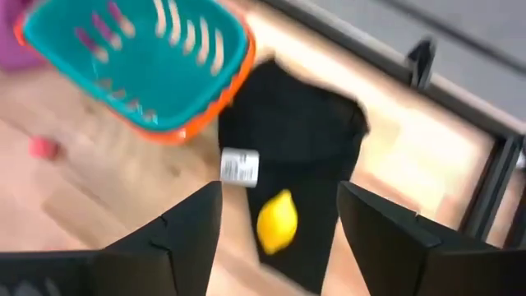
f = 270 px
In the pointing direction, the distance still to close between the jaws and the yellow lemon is 6.3 in.
